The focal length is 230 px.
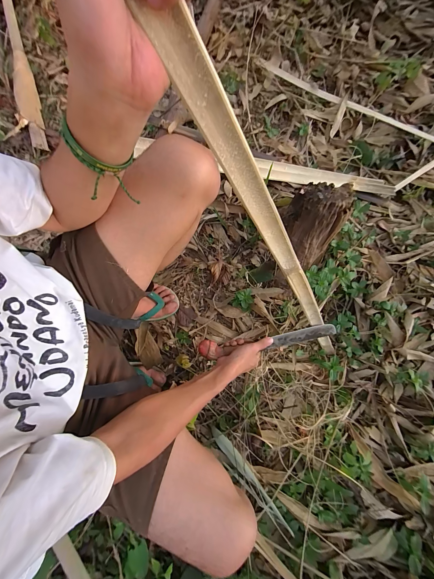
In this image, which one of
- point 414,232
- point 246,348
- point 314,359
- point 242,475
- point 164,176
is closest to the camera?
point 164,176

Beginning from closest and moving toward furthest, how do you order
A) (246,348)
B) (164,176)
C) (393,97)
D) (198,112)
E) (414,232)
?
(198,112)
(164,176)
(246,348)
(414,232)
(393,97)

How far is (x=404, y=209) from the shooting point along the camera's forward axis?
83.9 centimetres

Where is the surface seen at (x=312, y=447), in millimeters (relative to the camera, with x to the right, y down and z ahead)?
(255, 420, 605)

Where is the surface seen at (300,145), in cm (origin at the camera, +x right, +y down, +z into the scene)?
(30.5, -52.3, 84.2)

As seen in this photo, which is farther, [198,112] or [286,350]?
[286,350]

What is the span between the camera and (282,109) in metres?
0.852

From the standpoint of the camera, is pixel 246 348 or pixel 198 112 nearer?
pixel 198 112

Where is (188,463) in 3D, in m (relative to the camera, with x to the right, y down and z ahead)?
(-0.049, 0.299, 0.391)

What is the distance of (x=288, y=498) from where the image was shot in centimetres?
55.8

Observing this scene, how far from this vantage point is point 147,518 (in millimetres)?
343

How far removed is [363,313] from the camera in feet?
2.282

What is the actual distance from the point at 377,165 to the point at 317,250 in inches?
20.76

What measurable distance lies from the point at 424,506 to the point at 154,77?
974 millimetres

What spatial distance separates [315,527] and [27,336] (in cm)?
74.9

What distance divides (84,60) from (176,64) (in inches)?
2.54

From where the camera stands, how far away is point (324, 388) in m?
0.675

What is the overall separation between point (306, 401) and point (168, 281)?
0.540m

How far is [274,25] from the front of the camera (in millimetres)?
985

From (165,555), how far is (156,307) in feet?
1.938

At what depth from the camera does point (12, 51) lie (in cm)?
89.0

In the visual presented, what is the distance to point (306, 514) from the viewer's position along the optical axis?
0.556m

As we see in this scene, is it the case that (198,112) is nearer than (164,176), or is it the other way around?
(198,112)
